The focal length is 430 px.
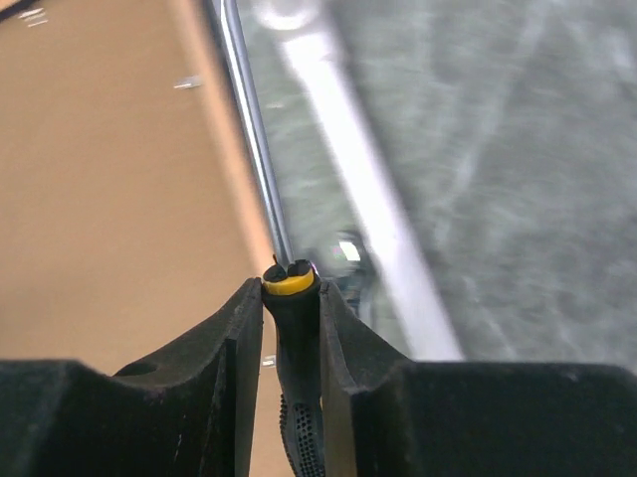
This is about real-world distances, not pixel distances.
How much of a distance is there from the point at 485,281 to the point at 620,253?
0.07 meters

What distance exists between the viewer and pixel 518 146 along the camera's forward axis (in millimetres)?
259

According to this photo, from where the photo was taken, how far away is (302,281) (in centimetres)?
13.6

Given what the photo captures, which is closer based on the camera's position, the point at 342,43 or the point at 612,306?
the point at 612,306

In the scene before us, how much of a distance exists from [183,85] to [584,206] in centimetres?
26.5

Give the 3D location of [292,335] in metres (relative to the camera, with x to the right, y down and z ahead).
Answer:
(-0.009, 0.032, 0.141)

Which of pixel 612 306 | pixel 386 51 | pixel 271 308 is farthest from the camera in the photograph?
pixel 386 51

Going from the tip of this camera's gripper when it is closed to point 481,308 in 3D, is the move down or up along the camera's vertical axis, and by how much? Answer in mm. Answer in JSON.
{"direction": "down", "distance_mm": 24}

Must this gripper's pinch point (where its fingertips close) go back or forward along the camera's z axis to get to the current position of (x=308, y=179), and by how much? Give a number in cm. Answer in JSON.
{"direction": "forward", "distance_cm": 13.4}

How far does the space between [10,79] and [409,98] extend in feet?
0.99

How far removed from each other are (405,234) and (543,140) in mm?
101

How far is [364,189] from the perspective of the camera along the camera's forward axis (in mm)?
251

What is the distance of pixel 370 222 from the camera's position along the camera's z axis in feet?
0.82

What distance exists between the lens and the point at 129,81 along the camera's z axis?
302mm

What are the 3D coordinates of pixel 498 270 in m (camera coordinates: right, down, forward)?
(0.107, 0.019, 0.259)

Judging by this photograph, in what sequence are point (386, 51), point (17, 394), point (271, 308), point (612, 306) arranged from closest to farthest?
point (17, 394), point (271, 308), point (612, 306), point (386, 51)

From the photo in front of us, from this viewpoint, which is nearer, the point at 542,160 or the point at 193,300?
the point at 542,160

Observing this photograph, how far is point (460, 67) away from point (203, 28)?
16.9 cm

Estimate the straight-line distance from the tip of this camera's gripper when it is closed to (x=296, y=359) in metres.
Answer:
0.02

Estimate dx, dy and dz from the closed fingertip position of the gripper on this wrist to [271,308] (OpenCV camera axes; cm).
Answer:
(-0.6, 0.5, -0.9)

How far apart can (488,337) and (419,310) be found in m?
0.05

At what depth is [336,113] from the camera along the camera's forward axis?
0.836ft

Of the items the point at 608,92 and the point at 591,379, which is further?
the point at 608,92

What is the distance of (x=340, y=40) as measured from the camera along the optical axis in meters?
0.28

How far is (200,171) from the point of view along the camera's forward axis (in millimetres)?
288

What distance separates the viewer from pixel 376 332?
27.0 centimetres

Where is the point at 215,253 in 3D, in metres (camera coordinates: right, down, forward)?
(-0.068, 0.010, 0.284)
